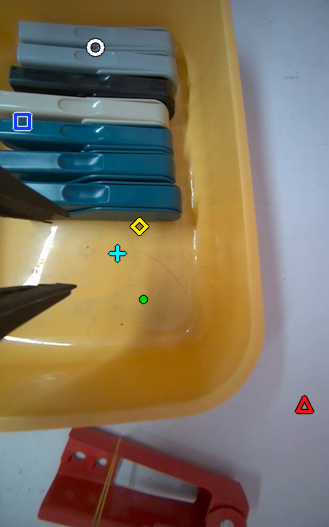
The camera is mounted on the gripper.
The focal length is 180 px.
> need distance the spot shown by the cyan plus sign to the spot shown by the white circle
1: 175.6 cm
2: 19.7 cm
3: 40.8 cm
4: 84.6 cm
2
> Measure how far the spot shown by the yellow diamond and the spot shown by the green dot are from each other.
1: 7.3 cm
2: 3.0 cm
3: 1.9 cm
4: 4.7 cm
1
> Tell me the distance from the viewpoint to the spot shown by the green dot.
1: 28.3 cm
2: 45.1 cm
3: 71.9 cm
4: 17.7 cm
4
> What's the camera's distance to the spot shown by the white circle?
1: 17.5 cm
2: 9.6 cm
1
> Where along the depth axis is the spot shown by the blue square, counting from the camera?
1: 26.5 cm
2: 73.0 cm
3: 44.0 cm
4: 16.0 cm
4
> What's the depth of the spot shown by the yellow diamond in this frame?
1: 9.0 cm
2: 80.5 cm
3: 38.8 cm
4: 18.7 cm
4
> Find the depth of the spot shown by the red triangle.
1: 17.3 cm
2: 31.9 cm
1
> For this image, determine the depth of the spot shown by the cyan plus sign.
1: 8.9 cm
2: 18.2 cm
2
